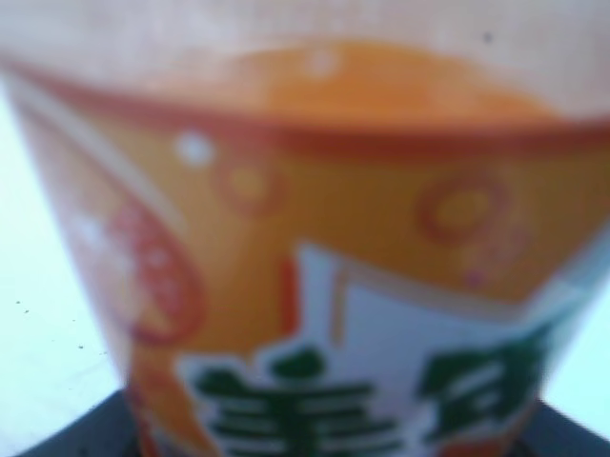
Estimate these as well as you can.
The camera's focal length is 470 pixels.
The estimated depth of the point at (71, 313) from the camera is 20.7 centimeters.
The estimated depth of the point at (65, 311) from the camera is 20.9 centimeters.
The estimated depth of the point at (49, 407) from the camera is 17.5 centimeters.
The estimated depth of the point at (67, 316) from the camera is 20.7 centimeters.
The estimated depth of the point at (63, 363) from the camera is 19.0 centimeters.
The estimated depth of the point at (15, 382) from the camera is 18.3 centimeters.
